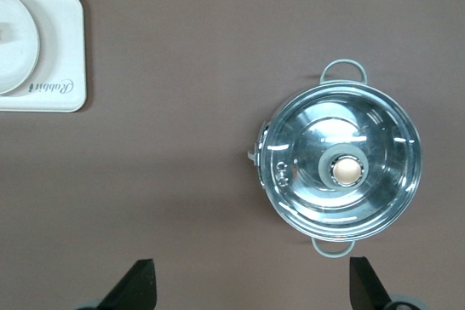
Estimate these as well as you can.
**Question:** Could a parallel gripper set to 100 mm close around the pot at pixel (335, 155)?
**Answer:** no

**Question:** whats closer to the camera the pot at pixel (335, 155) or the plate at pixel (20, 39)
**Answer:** the pot

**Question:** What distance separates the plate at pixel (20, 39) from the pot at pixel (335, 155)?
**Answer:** Approximately 62.3 cm.

